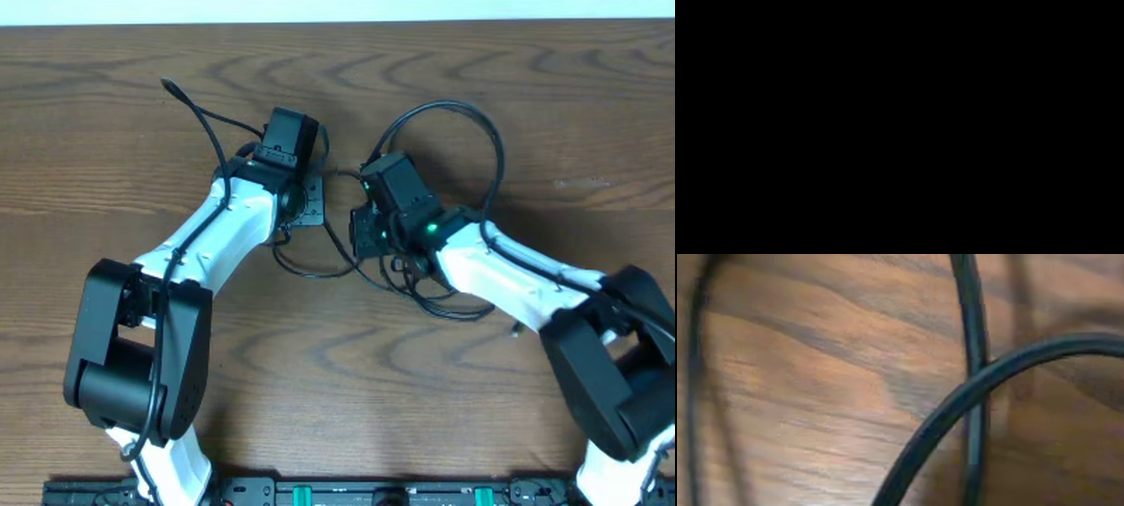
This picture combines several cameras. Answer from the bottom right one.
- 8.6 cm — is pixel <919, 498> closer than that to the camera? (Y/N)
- N
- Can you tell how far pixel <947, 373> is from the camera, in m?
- approx. 0.136 m
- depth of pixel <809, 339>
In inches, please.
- approx. 5.7 in
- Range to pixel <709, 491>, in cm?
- approx. 14.3 cm
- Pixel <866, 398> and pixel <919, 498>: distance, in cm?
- approx. 2.8 cm
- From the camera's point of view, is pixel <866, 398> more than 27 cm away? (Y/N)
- N
